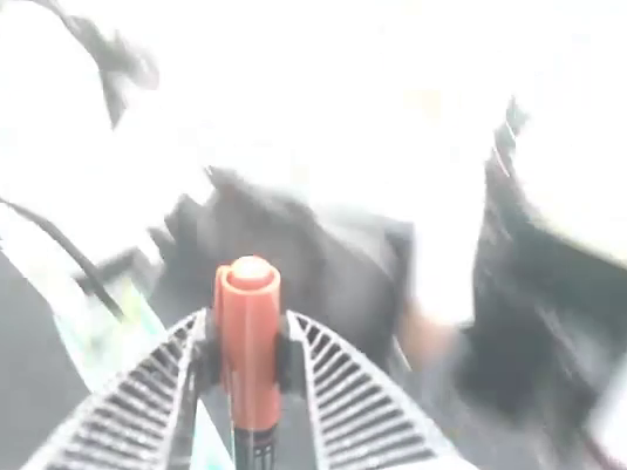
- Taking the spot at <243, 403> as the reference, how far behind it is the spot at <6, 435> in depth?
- 10.1 inches
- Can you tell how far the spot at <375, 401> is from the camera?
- 3.9 inches
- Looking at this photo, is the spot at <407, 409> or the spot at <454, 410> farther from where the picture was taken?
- The spot at <454, 410>
